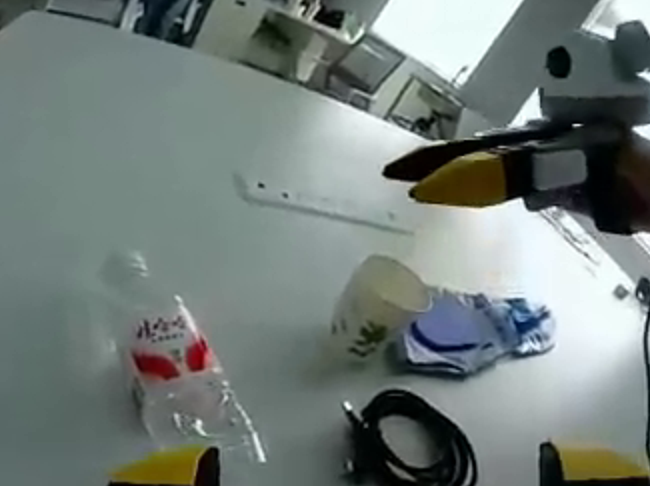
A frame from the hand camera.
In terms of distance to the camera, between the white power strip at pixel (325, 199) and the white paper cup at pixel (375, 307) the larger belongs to the white power strip.
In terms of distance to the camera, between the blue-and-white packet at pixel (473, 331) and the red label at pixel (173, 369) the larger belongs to the blue-and-white packet.
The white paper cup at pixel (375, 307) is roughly 5.3cm across.
